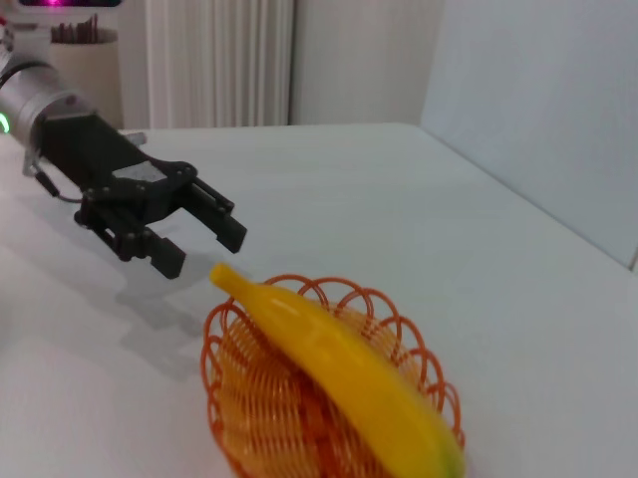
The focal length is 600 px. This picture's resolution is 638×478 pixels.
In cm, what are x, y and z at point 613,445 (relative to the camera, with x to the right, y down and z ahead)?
(16.6, 11.8, 35.0)

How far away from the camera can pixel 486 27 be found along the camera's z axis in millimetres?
719

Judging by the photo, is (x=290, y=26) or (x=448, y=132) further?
(x=290, y=26)

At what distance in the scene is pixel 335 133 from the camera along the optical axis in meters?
0.829

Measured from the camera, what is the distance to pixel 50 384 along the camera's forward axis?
0.359 m

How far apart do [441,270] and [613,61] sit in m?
0.245

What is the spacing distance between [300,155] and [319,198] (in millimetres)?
127

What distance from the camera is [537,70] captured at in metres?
0.640

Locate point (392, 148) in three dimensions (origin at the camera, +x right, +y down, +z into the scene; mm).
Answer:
(88, -121, 793)

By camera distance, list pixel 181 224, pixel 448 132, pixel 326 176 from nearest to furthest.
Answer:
1. pixel 181 224
2. pixel 326 176
3. pixel 448 132

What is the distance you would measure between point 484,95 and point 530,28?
0.104m

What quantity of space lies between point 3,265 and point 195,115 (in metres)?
1.813

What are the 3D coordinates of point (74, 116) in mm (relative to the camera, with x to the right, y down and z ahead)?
(-167, -83, 406)

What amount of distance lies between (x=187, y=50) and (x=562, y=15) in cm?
166.1

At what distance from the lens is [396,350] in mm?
341

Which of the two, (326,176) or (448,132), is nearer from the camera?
(326,176)

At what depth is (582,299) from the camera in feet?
1.624

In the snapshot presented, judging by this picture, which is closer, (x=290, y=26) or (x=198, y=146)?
(x=198, y=146)

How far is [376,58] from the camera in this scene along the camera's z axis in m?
1.362

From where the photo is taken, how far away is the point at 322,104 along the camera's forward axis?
5.870ft

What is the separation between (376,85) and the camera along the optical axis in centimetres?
136.9

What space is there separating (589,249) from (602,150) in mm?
93

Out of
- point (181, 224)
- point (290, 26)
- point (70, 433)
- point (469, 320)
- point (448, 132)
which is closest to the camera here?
point (70, 433)
